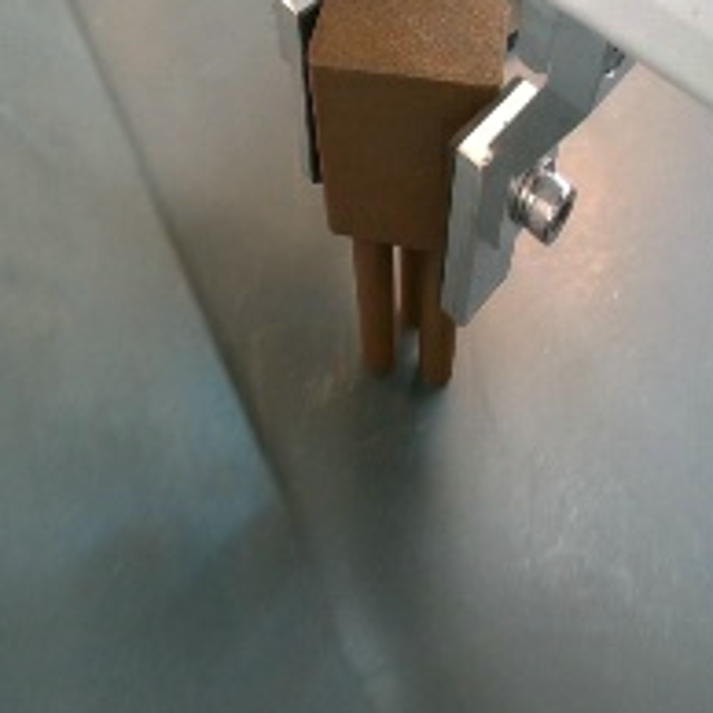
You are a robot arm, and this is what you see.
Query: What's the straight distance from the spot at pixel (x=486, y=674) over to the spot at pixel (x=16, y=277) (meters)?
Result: ~0.156m
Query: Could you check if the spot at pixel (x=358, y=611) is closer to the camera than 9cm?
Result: no
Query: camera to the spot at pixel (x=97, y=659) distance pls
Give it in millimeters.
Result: That's 127mm.
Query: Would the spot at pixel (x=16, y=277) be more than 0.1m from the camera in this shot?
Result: yes
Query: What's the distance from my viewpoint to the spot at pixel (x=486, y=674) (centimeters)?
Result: Maybe 16.0cm.
